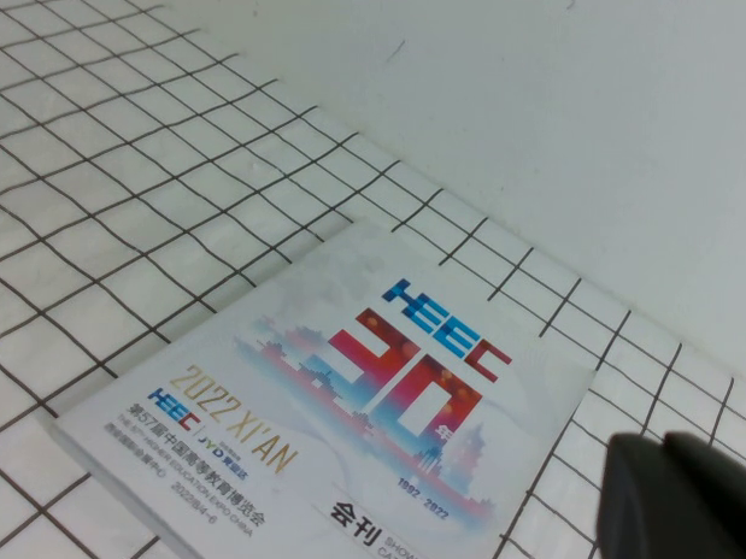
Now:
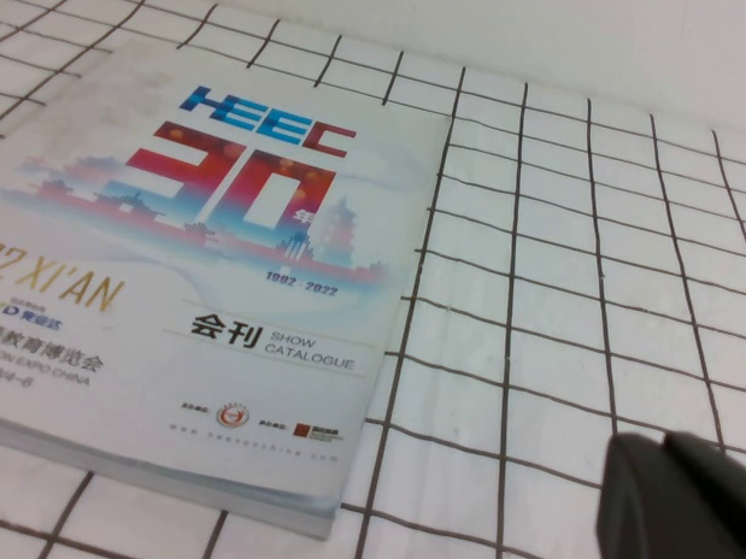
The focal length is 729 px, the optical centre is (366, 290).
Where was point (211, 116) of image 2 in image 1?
[403, 311]
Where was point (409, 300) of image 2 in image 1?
[502, 538]
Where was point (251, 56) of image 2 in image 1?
[452, 248]
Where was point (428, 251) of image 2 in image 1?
[533, 494]
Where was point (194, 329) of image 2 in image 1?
[333, 513]
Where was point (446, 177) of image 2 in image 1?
[574, 423]
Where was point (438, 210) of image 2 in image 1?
[555, 455]
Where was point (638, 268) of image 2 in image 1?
out of view
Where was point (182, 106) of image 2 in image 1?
[384, 296]
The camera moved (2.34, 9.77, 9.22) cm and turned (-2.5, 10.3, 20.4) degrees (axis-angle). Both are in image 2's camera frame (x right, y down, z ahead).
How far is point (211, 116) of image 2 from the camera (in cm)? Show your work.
Same point in image 1: (403, 311)
Lens distortion: small
Without the rotation = (403, 311) rotated by (2.5, -10.3, -20.4) degrees = (274, 289)
Shift in y = 289 - 116 = 173 px
Pixels from centre = 289 - 290 = -1 px
Depth = (focal length * move down - pixels from centre * move ahead) / shift = (729 * 9.77 - (-1) * 9.22) / 173 = (7122.33 - (-9.22)) / 173 = 7131.55 / 173 = 41.2 cm
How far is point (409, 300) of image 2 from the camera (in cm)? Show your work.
Same point in image 1: (502, 538)
Lens distortion: small
Without the rotation = (502, 538) rotated by (2.5, -10.3, -20.4) degrees = (440, 460)
Shift in y = 460 - 300 = 160 px
Pixels from centre = 460 - 290 = 170 px
Depth = (focal length * move down - pixels from centre * move ahead) / shift = (729 * 9.77 - 170 * 9.22) / 160 = (7122.33 - 1567.4) / 160 = 5554.93 / 160 = 34.7 cm
